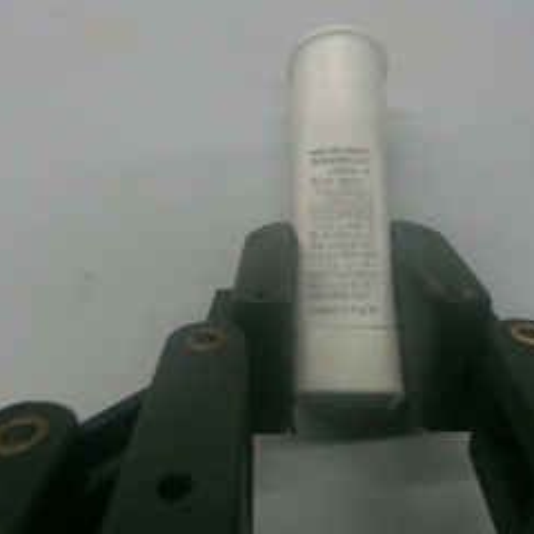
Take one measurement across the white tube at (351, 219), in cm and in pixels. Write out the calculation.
True size ≈ 1.7 cm
Edge pixels: (294, 221), (388, 219)
Size in the image = √((388 - 294)² + (221 - 219)²) = 94 px
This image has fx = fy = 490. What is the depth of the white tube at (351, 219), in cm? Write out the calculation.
Depth = focal length × true size / size in the image = 490 × 1.7 / 94 = 8.9 cm
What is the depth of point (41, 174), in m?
0.133
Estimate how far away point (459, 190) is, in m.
0.125
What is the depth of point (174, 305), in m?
0.112
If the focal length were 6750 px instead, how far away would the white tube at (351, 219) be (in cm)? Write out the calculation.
Depth = focal length × true size / size in the image = 6750 × 1.7 / 94 = 122.1 cm
